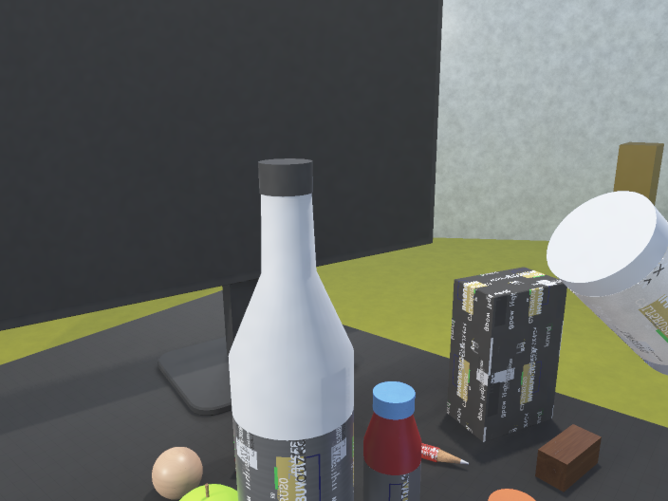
the box @ (505,350) → the block @ (567,457) length = 0.11 m
the block @ (567,457) camera range = 0.48 m
estimated depth of the bottle @ (392,465) = 0.38 m
lens-to-box @ (505,350) distance = 0.53 m
less depth (point (447,459) vs point (417,128)) = Point (447,459)
point (93,8) z-depth = 0.51 m
dist point (300,240) to the bottle @ (392,465) = 0.19 m
